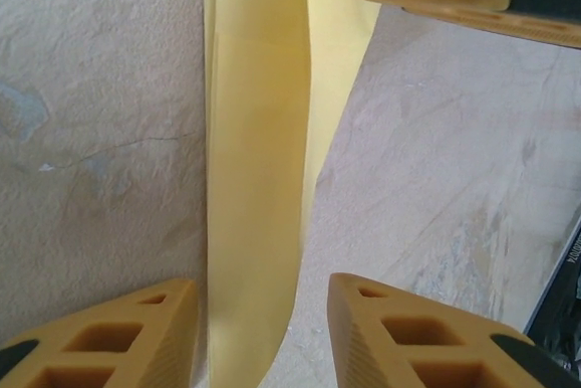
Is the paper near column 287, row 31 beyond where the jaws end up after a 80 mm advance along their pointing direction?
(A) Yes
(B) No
(B)
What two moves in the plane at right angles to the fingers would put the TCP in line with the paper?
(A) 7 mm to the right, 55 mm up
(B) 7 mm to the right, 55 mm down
(A)
